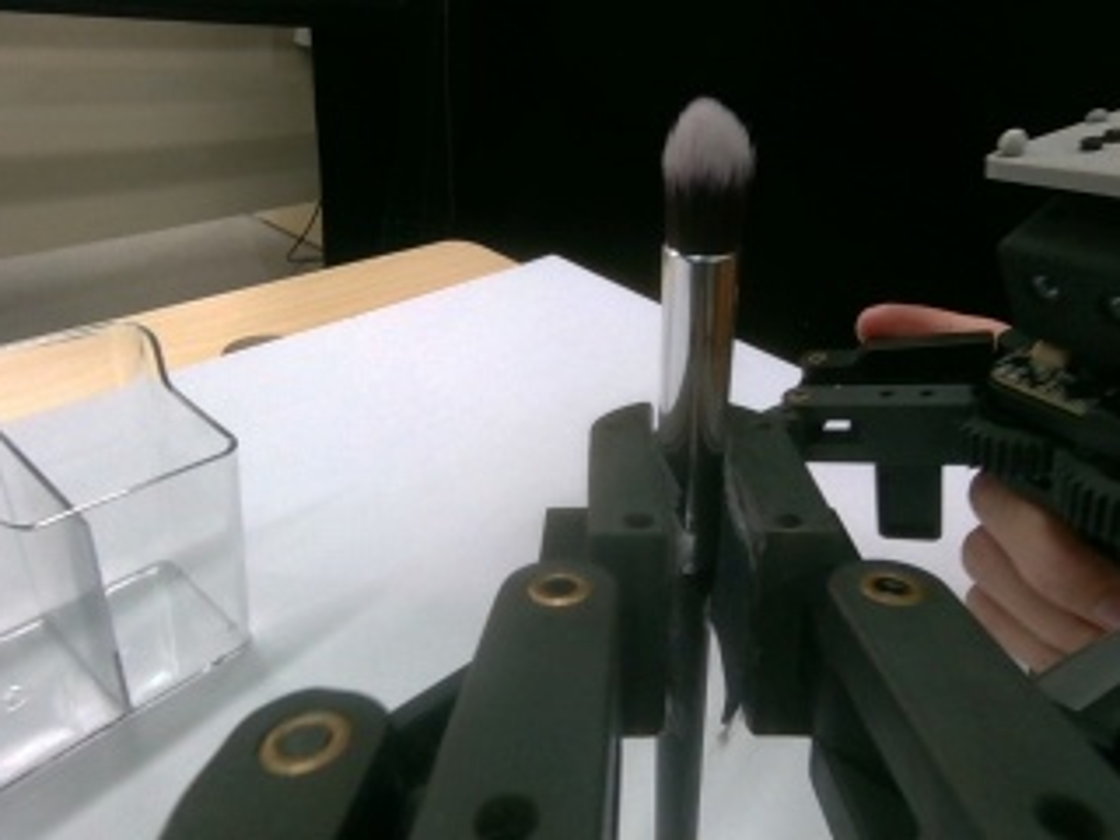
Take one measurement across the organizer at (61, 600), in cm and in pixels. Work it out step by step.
Physical span ~ 12.1 cm
Edges: (57, 337), (57, 757)
Span in pixels = 757 - 337 = 420 px
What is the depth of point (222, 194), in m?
1.60
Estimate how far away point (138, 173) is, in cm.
143.2
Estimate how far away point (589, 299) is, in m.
0.57
